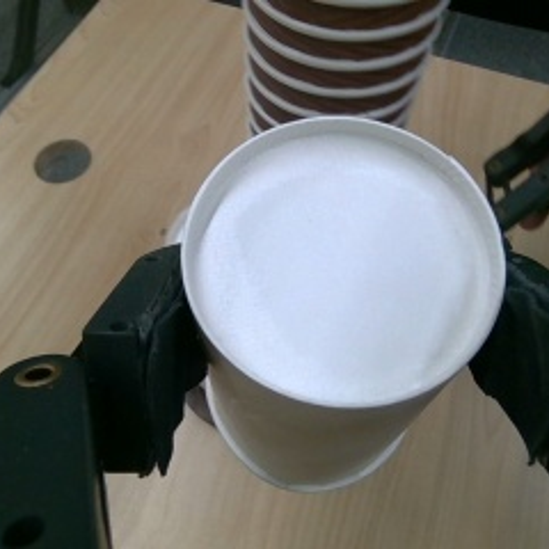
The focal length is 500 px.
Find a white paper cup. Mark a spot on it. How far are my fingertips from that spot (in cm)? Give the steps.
Where the fingertips would meet: pixel (325, 283), depth ≈ 11.2 cm
White paper cup: pixel (344, 257), depth ≈ 8.7 cm
Ahead = object depth - fingertip depth = 8.7 - 11.2 = -2.5 cm
Right of the fingertips ≈ 0.1 cm
Down from the fingertips ≈ -0.5 cm
Distance = sqrt(ahead^2 + right^2 + down^2) = sqrt((-2.5)^2 + 0.1^2 + (-0.5)^2) = 2.6 cm
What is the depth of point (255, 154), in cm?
9.4
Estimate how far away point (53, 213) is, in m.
0.406
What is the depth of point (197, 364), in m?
0.095
